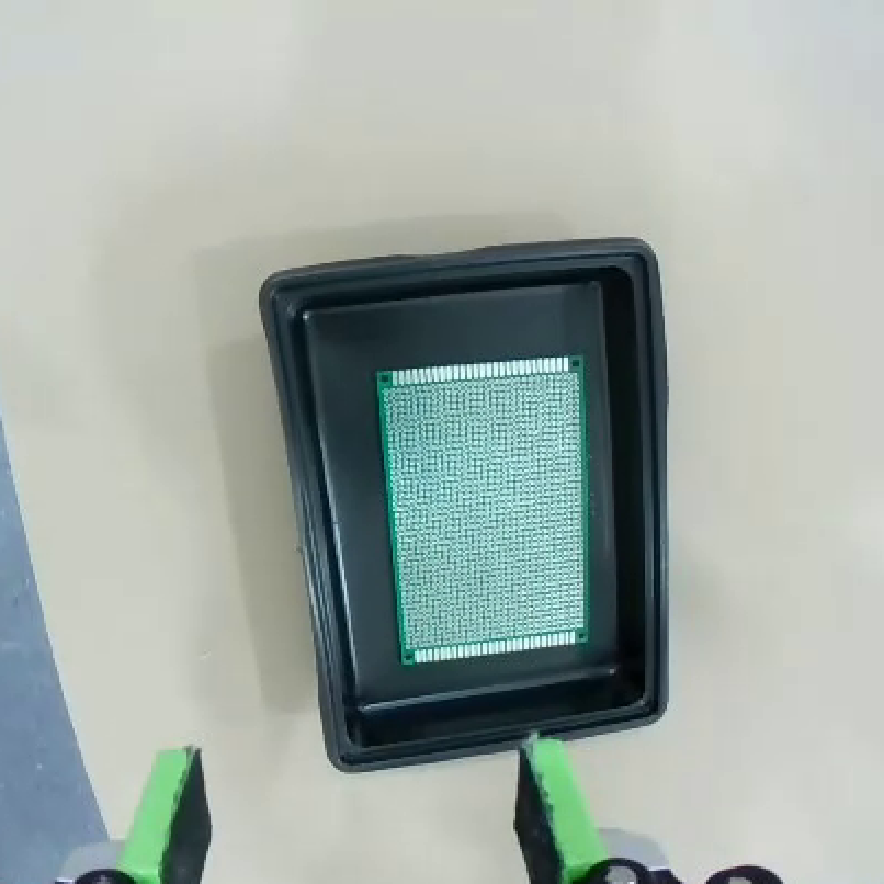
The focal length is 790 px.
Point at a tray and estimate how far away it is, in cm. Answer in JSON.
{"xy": [321, 551], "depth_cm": 28.3}
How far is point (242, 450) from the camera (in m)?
0.296
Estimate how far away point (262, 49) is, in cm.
25.2
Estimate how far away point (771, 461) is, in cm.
30.6
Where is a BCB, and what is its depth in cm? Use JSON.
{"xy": [488, 512], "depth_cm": 30.4}
